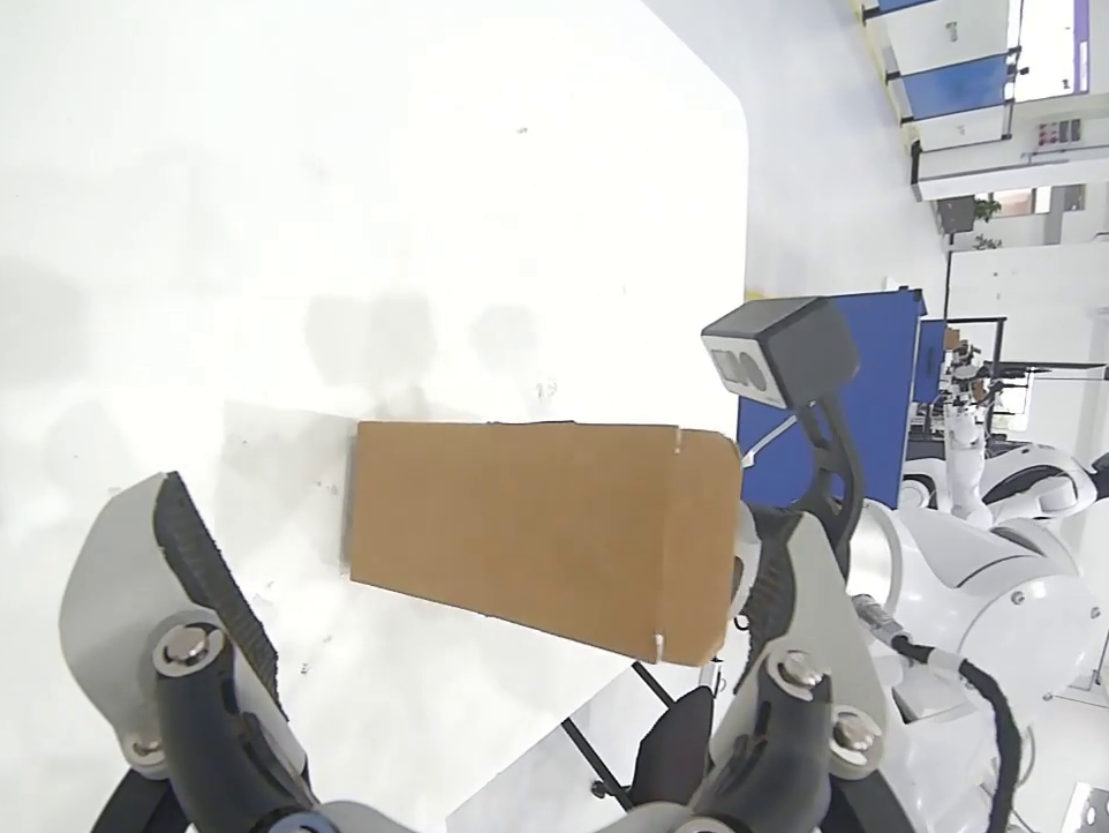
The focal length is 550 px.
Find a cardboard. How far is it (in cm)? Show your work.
Pixel: (582, 532)
Edge pixels: (533, 626), (550, 423)
Size in the image = √((550 − 533)² + (626 − 423)²) = 204 px
Actual size ≈ 7.6 cm
Distance from the camera = focal length × actual size / size in the image = 550 × 7.6 / 204 = 20.5 cm
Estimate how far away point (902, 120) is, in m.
4.76
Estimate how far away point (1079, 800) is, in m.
3.90
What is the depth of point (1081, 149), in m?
4.26
